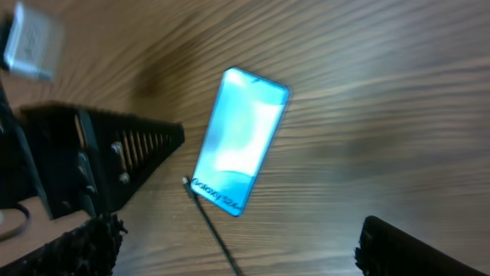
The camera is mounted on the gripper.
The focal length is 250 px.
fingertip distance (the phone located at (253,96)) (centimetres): 18
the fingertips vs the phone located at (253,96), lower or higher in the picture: lower
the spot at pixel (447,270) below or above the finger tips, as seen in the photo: below
